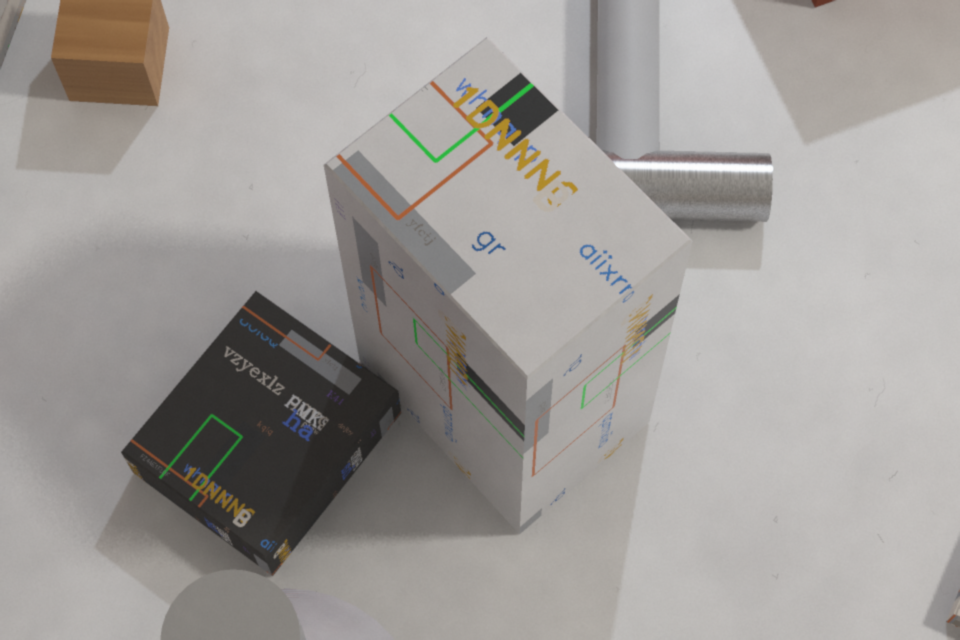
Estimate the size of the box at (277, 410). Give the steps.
Physical size ≈ 8.1 cm
Edge pixels: (194, 517), (330, 344)
Apparent size = √((330 - 194)² + (517 - 344)²) = 220 px
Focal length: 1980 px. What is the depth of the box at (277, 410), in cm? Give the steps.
Depth = focal length × physical size / apparent size = 1980 × 8.1 / 220 = 72.9 cm
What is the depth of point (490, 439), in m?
0.672
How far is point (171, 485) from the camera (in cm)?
72.1
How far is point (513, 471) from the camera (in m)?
0.677
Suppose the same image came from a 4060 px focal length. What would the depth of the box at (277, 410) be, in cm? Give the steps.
Depth = focal length × physical size / apparent size = 4060 × 8.1 / 220 = 149.5 cm
